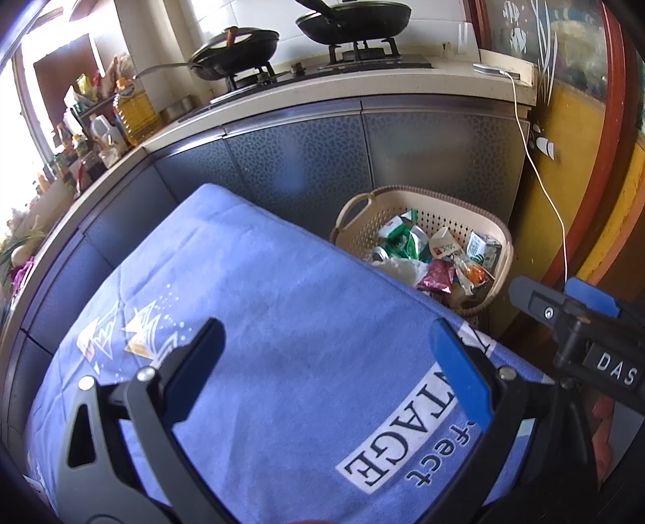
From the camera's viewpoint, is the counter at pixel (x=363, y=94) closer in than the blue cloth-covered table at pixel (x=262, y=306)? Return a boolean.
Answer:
False
